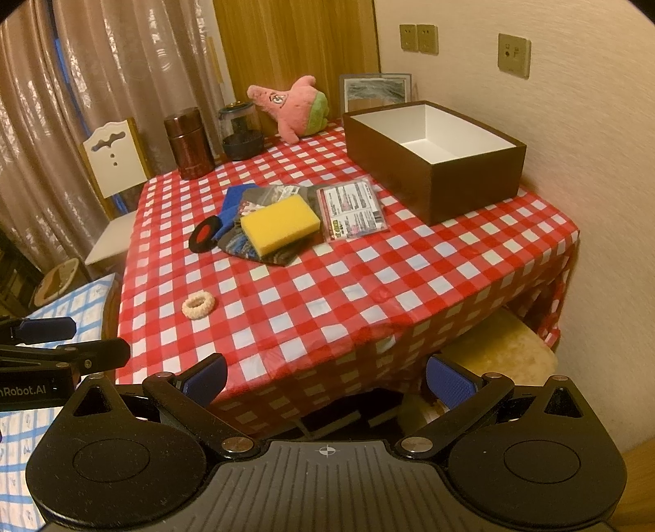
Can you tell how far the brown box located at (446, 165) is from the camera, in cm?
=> ~41.2 cm.
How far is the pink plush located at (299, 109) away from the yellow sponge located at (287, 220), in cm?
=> ~48.8 cm.
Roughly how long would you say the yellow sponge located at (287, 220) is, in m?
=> ~0.111 m.
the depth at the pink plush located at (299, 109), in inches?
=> ~29.9 in.
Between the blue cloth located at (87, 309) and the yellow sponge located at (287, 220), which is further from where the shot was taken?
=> The blue cloth.
